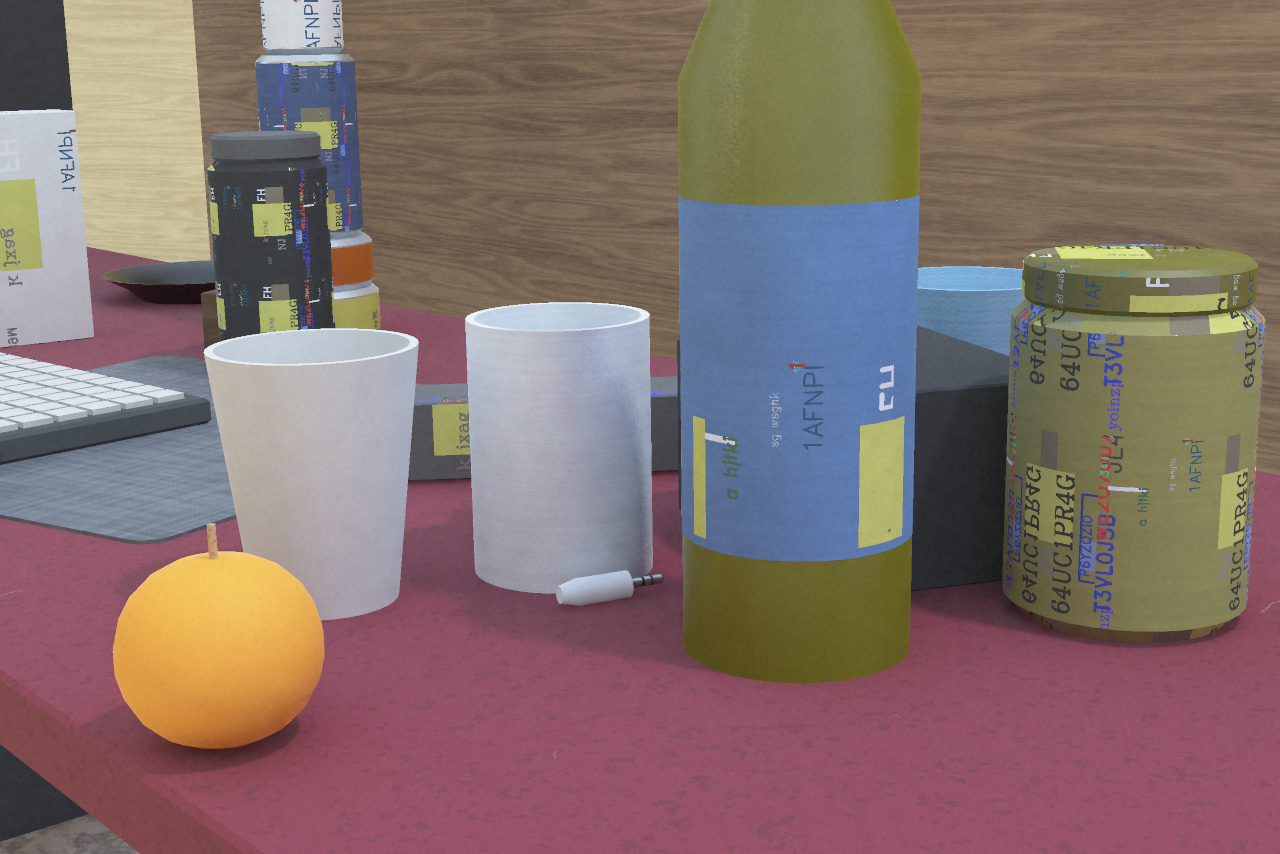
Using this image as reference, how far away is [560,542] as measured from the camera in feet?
2.052

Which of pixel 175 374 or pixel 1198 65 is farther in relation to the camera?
pixel 175 374

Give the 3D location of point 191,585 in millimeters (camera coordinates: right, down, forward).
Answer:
(-125, 44, 477)

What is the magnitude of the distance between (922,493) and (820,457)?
0.107m

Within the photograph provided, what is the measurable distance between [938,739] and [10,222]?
866 millimetres

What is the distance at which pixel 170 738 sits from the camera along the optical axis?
0.484m

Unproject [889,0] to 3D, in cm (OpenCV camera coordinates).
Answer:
(7.6, -13.0, 52.1)

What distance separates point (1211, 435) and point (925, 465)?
105 millimetres

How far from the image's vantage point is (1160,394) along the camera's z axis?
1.788 feet

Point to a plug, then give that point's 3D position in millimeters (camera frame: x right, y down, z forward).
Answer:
[602, 587], at (-13, 58, 614)

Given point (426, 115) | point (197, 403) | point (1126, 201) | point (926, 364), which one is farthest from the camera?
point (426, 115)

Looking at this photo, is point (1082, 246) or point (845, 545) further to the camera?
point (1082, 246)

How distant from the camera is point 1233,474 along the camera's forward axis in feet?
1.834

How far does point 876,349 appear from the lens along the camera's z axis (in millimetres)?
521

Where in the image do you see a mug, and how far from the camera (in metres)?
(559, 442), 0.617 metres

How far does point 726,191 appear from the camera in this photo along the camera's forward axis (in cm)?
51.3

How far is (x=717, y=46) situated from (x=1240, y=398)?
0.674 feet

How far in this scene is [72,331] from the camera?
119.1cm

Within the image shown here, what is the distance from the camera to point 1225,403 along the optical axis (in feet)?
1.806
